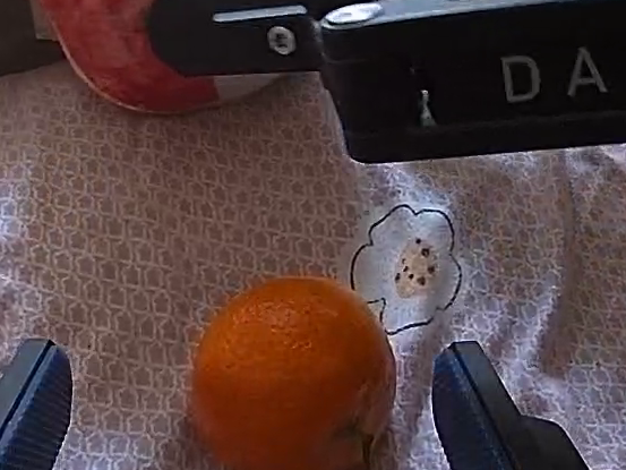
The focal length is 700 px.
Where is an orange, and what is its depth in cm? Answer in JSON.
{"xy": [293, 381], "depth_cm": 11.0}
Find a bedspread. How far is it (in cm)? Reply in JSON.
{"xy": [89, 222], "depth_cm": 15.3}
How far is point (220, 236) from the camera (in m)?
0.156
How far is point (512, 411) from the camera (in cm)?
9.3
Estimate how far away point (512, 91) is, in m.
0.080
